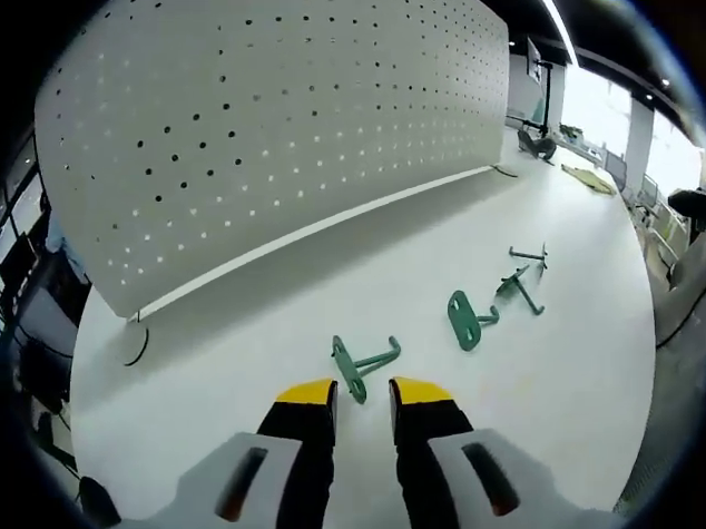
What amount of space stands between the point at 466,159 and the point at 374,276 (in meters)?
0.31

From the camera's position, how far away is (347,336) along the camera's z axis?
160 millimetres

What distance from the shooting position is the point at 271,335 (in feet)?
0.53

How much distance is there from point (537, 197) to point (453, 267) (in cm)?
30.3

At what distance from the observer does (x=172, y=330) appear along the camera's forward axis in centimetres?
16.6

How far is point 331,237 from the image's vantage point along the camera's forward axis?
250 mm

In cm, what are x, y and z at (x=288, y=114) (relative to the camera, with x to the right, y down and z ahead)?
(-5.7, -13.3, 17.2)

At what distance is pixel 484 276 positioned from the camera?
0.19 m

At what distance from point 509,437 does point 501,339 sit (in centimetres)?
7.5

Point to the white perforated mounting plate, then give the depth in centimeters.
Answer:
[276,130], 17.6 centimeters

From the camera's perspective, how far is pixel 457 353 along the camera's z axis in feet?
0.46

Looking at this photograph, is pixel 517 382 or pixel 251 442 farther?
pixel 517 382

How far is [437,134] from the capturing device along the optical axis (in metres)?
0.28

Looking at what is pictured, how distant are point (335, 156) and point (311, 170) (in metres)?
0.03

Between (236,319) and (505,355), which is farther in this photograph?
(236,319)

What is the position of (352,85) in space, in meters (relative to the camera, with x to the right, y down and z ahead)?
(-0.002, -0.178, 0.184)

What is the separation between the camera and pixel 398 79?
204mm

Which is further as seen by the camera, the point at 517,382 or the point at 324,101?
the point at 324,101

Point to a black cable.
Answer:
[145,345]
